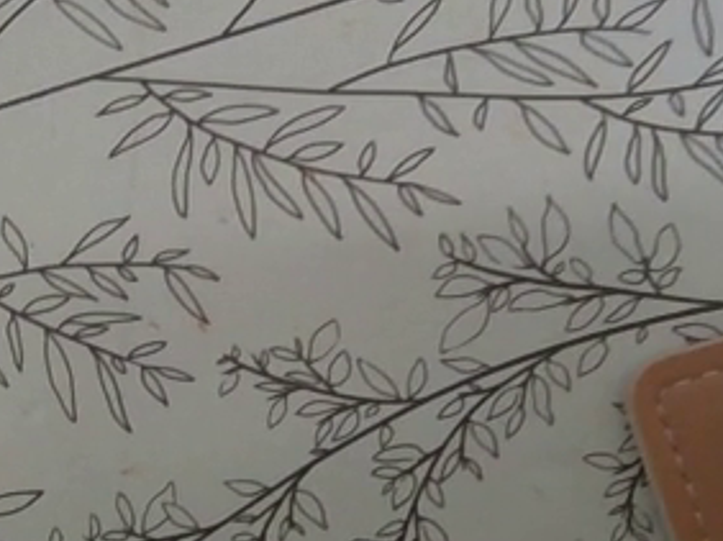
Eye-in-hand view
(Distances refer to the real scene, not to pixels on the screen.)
Q1. Can you estimate how far the point at (6, 129) is from the point at (37, 101)?
A1. about 5 mm

Q2. I want to know how far the point at (511, 380) is from the camera.
A2. about 113 mm

Q3. From where this photo was taken, how far away is the point at (6, 129)?
A3. about 116 mm

Q4. what is distance between the point at (588, 8) and the point at (188, 229)
A4. about 51 mm

